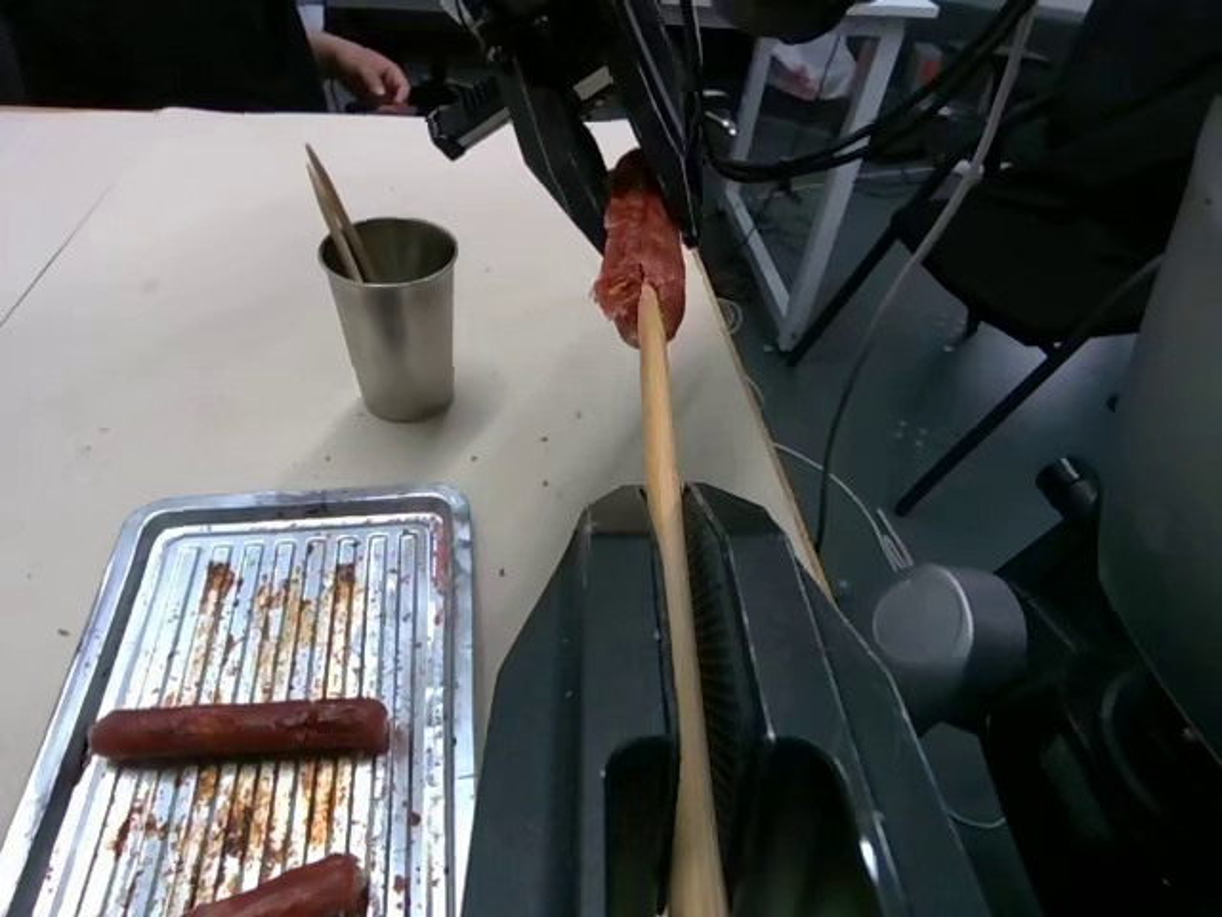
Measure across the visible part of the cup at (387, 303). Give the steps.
Real size ≈ 9.6 cm
Opposite edges: (387, 218), (387, 419)
Size in the image = 419 - 218 = 201 px
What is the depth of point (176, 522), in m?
0.310
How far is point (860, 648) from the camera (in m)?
0.067
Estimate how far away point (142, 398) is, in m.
0.372
